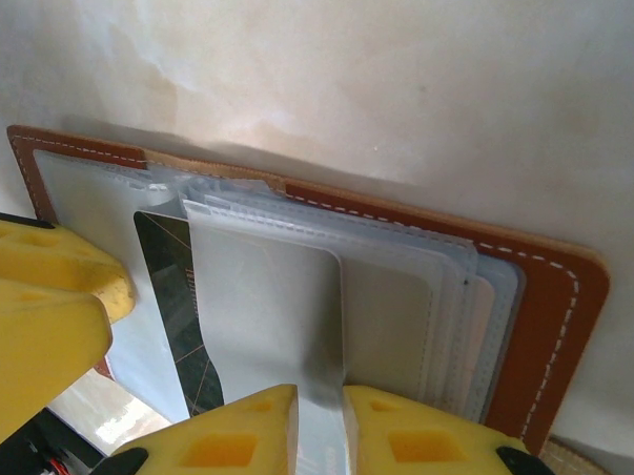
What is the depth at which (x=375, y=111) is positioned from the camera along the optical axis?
7.1cm

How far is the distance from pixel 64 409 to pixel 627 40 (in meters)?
0.343

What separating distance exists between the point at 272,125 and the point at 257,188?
13mm

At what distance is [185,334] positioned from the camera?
0.110 meters

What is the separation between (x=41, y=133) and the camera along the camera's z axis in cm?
12.0

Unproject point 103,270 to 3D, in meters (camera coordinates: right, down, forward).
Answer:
(-0.059, 0.009, 0.115)

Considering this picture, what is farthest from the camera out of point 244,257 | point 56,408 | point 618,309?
point 56,408

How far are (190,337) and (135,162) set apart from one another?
4.7 cm

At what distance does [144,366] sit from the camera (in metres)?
0.137

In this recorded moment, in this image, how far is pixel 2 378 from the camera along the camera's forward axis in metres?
0.083

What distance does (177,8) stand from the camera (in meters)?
0.084

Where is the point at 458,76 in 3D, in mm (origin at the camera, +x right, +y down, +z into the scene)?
(21, -24, 61)

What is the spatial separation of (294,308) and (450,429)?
36 millimetres

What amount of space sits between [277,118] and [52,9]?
0.238 feet

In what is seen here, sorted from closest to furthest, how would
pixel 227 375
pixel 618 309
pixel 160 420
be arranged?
pixel 618 309 → pixel 227 375 → pixel 160 420

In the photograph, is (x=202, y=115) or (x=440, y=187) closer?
(x=440, y=187)

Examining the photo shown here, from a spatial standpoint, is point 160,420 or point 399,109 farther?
point 160,420

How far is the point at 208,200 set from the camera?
0.287 feet

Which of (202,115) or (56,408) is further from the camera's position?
(56,408)

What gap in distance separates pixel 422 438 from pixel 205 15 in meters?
0.088

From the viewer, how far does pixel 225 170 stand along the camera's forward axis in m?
0.093

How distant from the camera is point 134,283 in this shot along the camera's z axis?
0.118m

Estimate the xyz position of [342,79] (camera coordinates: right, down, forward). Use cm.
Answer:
(0.4, -2.7, 7.2)
